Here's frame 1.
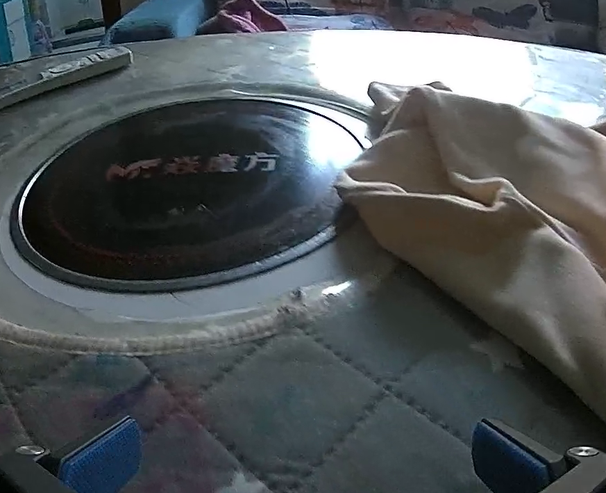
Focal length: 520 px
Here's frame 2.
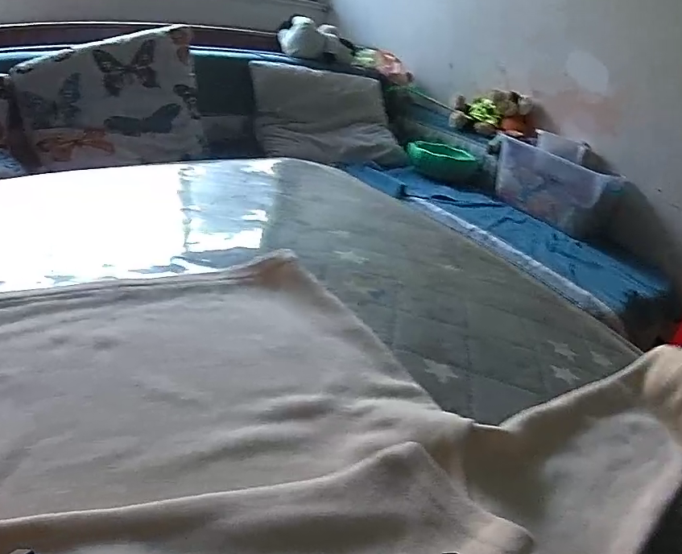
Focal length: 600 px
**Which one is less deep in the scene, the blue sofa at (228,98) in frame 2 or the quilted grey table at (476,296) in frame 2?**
the quilted grey table

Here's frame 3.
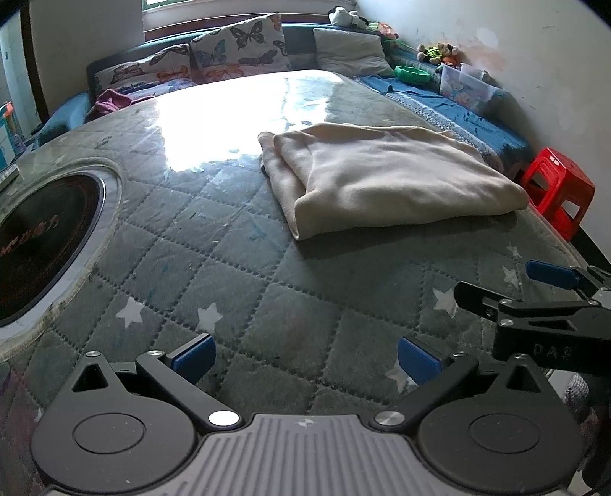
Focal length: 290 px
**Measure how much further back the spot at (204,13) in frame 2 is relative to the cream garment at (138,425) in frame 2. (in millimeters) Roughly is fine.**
~2427 mm

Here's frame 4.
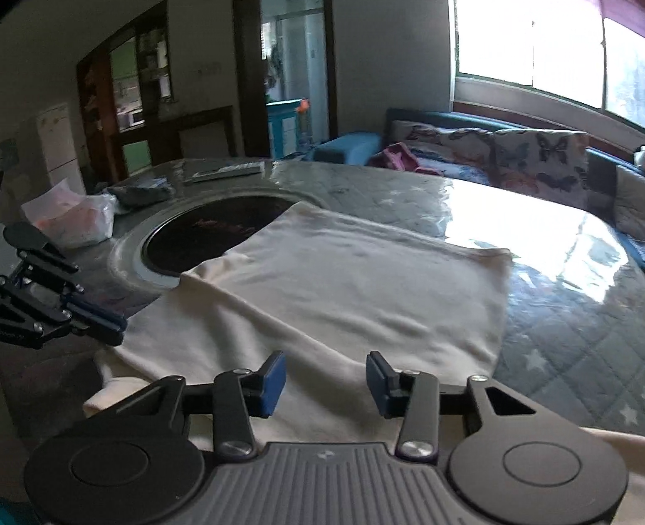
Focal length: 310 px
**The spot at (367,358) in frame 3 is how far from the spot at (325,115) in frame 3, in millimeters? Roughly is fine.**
~358 mm

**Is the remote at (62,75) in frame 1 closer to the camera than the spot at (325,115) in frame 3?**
nope

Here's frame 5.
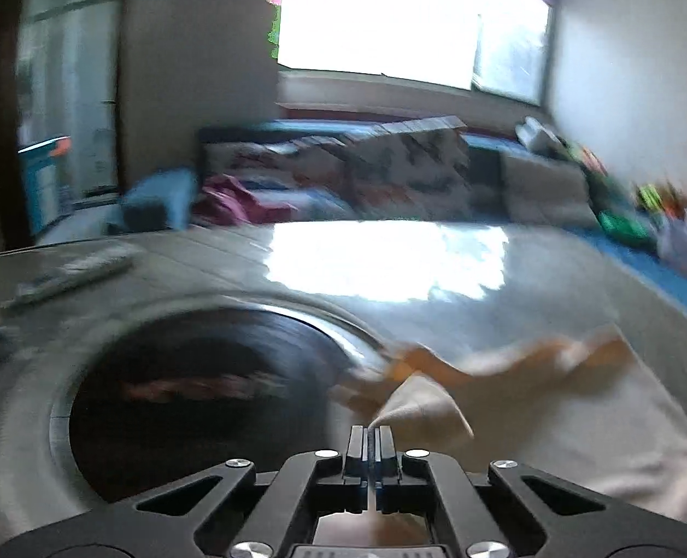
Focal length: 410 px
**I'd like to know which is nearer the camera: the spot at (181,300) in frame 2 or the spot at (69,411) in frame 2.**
the spot at (69,411) in frame 2

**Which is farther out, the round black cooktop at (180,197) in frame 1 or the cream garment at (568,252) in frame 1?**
the round black cooktop

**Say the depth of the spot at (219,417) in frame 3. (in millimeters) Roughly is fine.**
~61 mm

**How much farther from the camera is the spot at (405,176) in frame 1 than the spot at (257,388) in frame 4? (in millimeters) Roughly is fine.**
182 mm

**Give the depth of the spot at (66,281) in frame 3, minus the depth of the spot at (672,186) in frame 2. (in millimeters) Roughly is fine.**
-1711 mm

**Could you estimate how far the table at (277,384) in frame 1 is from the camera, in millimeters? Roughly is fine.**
~184 mm

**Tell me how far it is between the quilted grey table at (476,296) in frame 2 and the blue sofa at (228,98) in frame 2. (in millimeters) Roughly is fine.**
~1862 mm

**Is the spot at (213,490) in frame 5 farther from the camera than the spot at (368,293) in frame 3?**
nope

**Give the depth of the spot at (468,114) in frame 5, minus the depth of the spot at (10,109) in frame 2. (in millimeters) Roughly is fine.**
1055 mm

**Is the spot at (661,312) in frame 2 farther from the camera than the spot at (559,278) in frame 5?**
yep

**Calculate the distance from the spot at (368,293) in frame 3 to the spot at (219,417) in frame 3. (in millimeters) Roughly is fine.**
~147 mm

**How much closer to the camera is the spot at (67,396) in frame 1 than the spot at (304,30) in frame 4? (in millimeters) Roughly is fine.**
3043 mm

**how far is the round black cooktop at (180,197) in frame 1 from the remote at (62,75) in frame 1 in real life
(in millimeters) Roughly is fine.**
~280 mm

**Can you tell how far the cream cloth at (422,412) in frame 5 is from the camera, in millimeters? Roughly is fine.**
~175 mm

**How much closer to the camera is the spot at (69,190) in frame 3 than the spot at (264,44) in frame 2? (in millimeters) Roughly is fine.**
2328 mm

